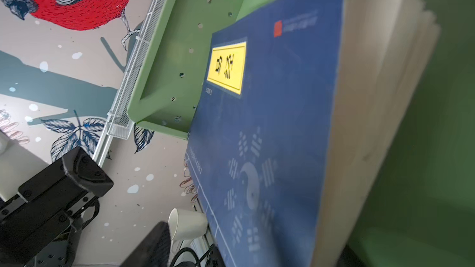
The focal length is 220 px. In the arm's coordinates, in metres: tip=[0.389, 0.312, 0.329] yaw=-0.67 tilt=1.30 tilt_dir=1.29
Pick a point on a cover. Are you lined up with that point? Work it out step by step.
Cover: at (268, 119)
Where the gripper would land if lowered vertically: (259, 233)
Error right in the picture ≈ 0.021 m
Error up in the picture ≈ 0.044 m
Picture right, in the arm's axes = (cos(yaw), sin(yaw)) = (cos(-0.67), sin(-0.67)) = (0.784, -0.621)
Picture up, in the arm's axes = (-sin(yaw), cos(yaw)) = (0.621, 0.784)
Move = error right × picture right + error up × picture up = 0.021 × (0.784, -0.621) + 0.044 × (0.621, 0.784) = (0.044, 0.021) m
Goal = tip + move = (0.389, 0.312) + (0.044, 0.021) = (0.433, 0.333) m
Length of the move = √(0.044² + 0.021²) = 0.049 m
Lined up (within 0.02 m)? 0.049 ≥ 0.02, so no
